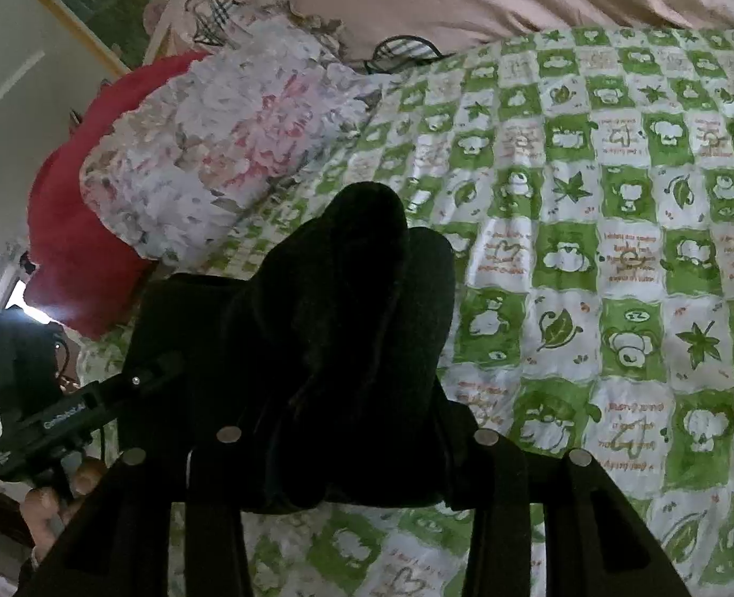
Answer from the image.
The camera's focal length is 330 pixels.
**Question:** Check which of the spot at (486, 358) and the spot at (360, 116) is farther from the camera.
A) the spot at (486, 358)
B) the spot at (360, 116)
**Answer:** B

**Question:** How much farther from the viewer is the spot at (497, 160) than the spot at (532, 216)?
A) 3.1 cm
B) 5.7 cm
C) 19.8 cm
D) 10.6 cm
**Answer:** A

**Question:** For this photo, is the spot at (499, 275) or the spot at (436, 558) closer to the camera?
A) the spot at (499, 275)
B) the spot at (436, 558)
**Answer:** B

**Question:** How distant is the spot at (486, 358) from the spot at (360, 116)?
A) 7.8 cm
B) 32.5 cm
C) 12.6 cm
D) 20.2 cm
**Answer:** B

**Question:** Please report the distance between the lens and the spot at (140, 434).
A) 142.8 cm
B) 71.4 cm
C) 35.7 cm
D) 17.9 cm
**Answer:** D

**Question:** How far do you reckon the spot at (436, 558) is from the spot at (499, 275)?
A) 8.0 cm
B) 15.5 cm
**Answer:** B

**Question:** I want to know how far the spot at (140, 434) is from the spot at (497, 160).
A) 179.7 cm
B) 101.9 cm
C) 57.8 cm
D) 32.8 cm
**Answer:** D

